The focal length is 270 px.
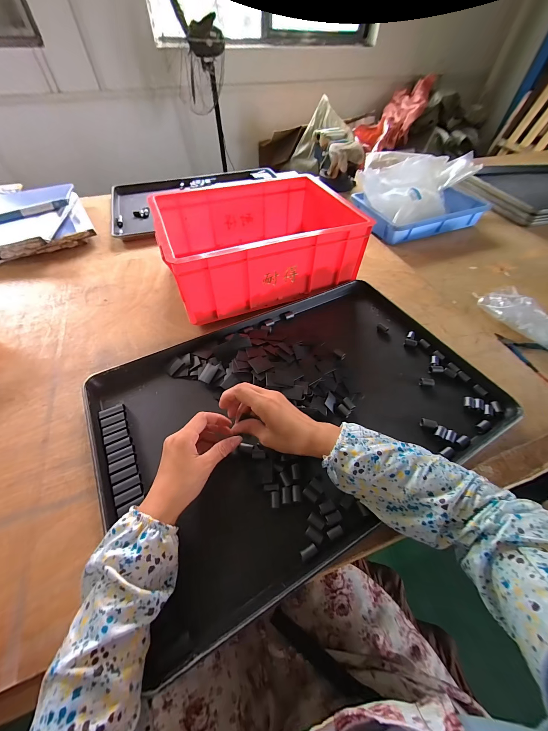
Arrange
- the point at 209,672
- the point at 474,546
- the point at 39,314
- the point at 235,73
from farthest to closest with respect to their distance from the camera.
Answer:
1. the point at 235,73
2. the point at 39,314
3. the point at 209,672
4. the point at 474,546

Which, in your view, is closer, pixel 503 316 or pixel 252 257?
pixel 252 257

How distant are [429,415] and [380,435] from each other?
0.460 ft

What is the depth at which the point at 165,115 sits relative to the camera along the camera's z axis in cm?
209.1

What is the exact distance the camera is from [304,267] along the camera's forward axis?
54.2 centimetres

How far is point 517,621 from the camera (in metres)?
0.219

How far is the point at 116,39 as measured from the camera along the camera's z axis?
1770mm

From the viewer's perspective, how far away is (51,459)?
0.383m

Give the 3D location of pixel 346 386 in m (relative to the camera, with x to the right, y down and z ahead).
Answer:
(0.125, 0.036, 0.458)

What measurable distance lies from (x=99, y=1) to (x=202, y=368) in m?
2.700

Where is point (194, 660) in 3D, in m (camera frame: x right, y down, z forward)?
(-0.075, 0.276, 0.249)

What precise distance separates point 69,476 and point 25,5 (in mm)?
2807

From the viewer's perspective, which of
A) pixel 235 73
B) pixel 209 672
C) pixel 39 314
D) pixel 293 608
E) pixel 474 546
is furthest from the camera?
pixel 235 73

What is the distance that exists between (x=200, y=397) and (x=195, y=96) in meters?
2.398

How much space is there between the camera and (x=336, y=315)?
22.53 inches

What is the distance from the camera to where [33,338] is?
20.78 inches

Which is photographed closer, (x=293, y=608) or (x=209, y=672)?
(x=209, y=672)

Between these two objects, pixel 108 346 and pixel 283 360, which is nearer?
pixel 283 360

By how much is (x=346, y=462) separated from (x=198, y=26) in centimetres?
252.0

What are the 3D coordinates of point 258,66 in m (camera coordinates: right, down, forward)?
(-0.115, -2.192, 1.946)

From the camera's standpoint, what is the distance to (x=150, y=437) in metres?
0.408

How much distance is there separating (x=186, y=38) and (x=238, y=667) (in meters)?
2.815

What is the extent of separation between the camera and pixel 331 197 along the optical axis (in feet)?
2.026
